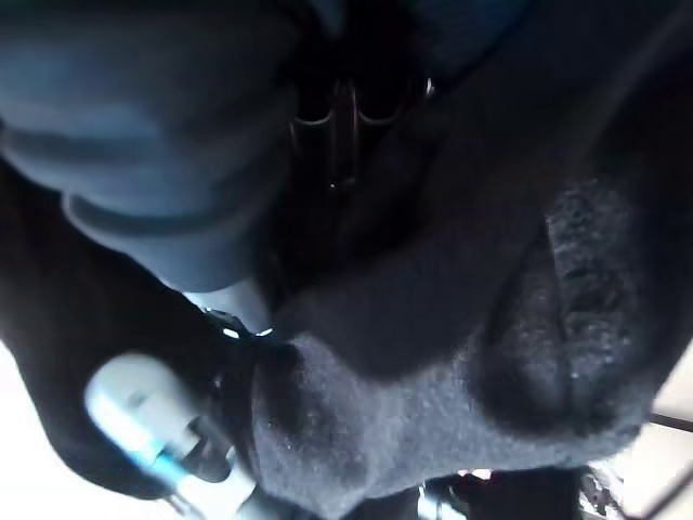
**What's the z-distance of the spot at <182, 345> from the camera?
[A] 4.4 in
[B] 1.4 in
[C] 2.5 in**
A

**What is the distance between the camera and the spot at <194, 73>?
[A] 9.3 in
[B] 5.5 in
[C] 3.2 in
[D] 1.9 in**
D

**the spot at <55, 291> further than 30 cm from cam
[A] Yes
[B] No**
B

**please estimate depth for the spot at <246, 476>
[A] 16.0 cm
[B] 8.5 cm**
B

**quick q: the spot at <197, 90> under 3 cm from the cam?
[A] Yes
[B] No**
B

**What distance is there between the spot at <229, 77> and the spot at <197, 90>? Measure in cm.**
0.5 cm

